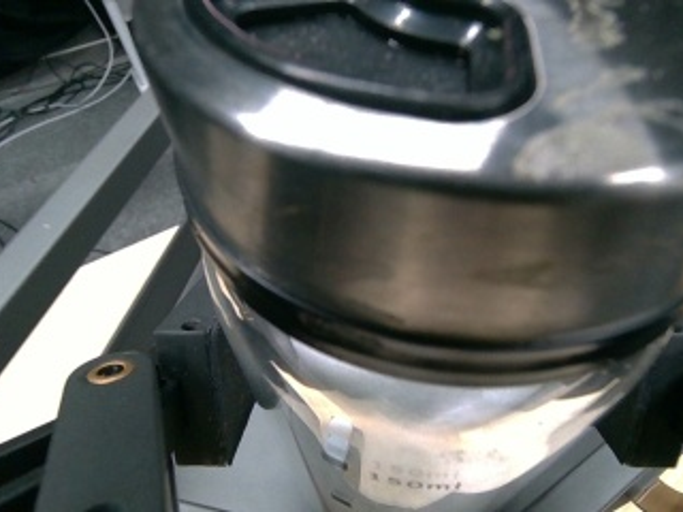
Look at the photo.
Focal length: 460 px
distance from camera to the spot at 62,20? I'd estimate 2172 mm.
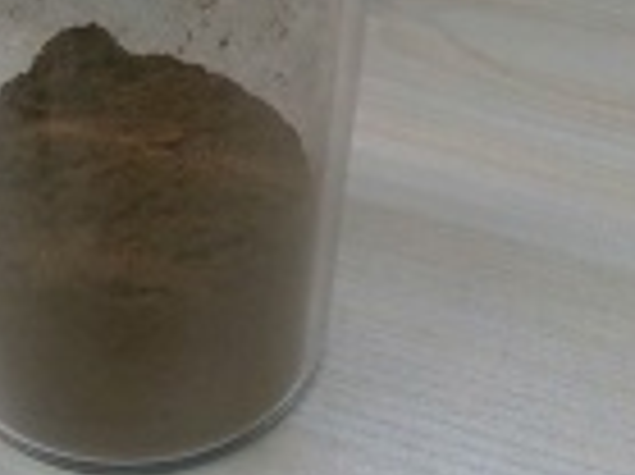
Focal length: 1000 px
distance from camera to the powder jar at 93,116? I'd estimate 132 mm.
